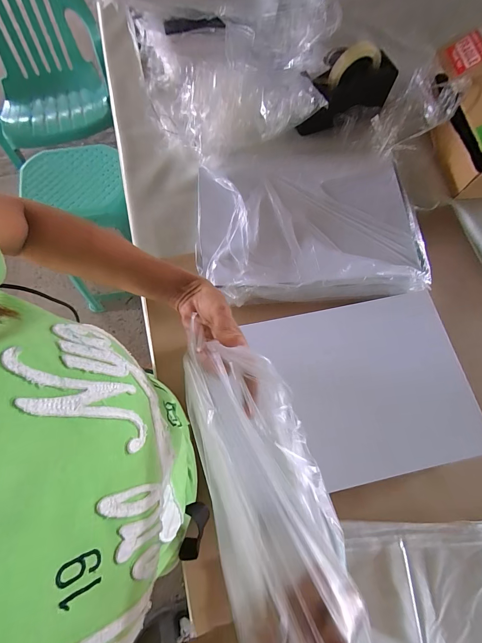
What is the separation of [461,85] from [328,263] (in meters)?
0.416

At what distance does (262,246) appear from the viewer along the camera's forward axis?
536 millimetres

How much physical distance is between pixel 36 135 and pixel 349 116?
1506mm

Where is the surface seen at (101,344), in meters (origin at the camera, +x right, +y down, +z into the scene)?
(-0.105, 0.017, 0.223)

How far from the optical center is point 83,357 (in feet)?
0.670

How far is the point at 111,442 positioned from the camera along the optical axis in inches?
7.98

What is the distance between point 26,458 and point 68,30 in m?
2.092

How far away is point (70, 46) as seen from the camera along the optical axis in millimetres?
1493

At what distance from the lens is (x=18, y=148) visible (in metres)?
1.408

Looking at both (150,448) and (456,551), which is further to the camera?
(456,551)

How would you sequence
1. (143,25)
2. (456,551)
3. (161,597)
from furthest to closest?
(143,25)
(161,597)
(456,551)

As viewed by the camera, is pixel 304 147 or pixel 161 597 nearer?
pixel 161 597

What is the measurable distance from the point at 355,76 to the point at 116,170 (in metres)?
0.709

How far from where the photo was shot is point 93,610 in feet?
0.539

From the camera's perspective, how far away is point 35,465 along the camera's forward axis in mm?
160

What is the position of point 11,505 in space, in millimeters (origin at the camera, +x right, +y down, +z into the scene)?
(-112, 89, 145)

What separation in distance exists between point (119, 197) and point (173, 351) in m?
0.675

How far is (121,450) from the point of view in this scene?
8.27 inches

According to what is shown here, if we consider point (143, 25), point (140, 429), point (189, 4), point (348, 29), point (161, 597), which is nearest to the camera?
point (140, 429)

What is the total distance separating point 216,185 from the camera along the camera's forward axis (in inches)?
22.04

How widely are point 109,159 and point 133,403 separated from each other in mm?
990

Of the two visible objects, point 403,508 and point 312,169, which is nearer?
point 403,508

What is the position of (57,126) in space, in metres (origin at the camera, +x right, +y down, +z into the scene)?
(-0.921, -0.978, 1.497)
